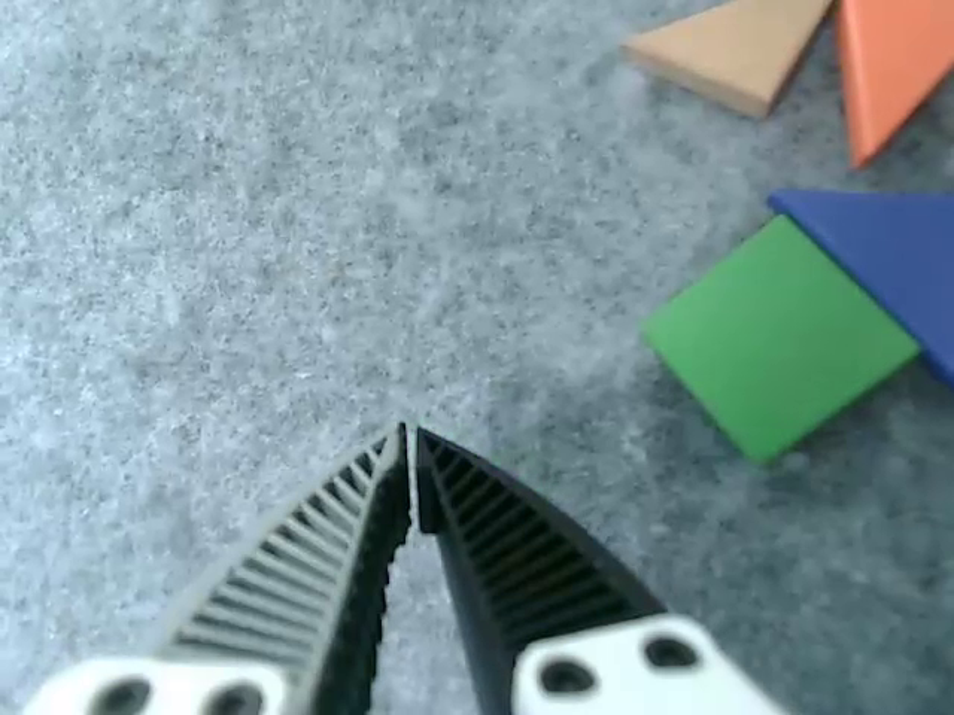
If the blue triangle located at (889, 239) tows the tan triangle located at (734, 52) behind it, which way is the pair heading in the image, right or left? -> right
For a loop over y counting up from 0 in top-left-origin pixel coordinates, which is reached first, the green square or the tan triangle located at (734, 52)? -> the tan triangle
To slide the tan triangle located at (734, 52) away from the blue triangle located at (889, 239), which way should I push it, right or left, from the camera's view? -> left
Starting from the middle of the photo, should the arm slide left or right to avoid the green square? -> left
